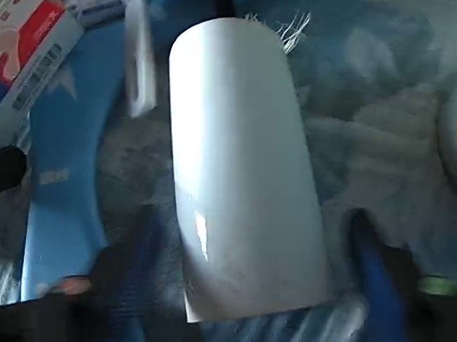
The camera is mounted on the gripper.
What gripper opening do I need for the white tube at [249, 218]?
A. 24 millimeters
B. 40 millimeters
B
How far away does the white tube at [249, 218] sit from the point where this was shot?
A. 147 millimeters
B. 232 millimeters
C. 366 millimeters
D. 93 millimeters
D
